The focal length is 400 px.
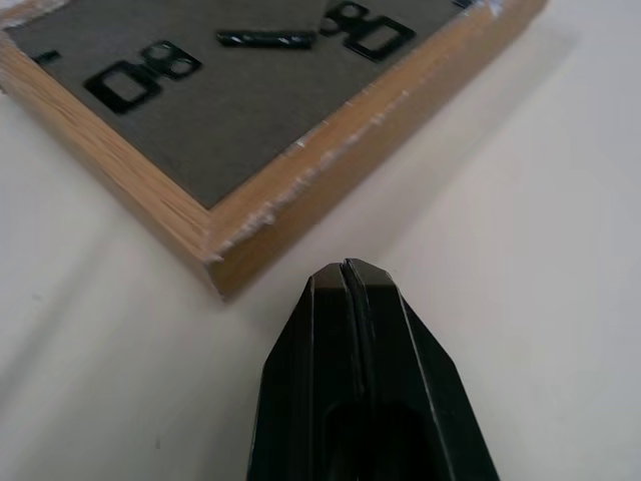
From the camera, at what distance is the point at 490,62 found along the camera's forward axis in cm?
14.4

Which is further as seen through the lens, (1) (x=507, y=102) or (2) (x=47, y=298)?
(1) (x=507, y=102)

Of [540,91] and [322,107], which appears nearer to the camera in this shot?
[322,107]

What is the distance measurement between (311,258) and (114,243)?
0.055m

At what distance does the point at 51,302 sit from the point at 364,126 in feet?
0.299

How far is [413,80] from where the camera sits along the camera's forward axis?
0.107m

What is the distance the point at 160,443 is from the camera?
84 millimetres

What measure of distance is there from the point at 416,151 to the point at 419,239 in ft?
0.108

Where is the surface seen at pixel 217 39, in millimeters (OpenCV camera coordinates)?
(-30, -62, 121)

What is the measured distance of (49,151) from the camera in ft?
0.425

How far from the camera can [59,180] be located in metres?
0.123

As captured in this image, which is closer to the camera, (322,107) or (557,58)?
(322,107)

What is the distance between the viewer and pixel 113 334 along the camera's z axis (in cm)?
9.7

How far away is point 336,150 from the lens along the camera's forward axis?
94 mm

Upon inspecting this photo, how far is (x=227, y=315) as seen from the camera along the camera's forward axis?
0.099 meters

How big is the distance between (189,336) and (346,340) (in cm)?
4.8

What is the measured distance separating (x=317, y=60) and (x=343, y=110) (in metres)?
0.023

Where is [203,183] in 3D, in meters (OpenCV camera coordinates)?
(-0.025, -0.013, 0.090)

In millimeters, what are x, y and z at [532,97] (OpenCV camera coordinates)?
(78, -51, 141)

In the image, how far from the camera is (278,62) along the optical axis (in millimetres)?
114

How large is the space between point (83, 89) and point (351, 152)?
0.078 m
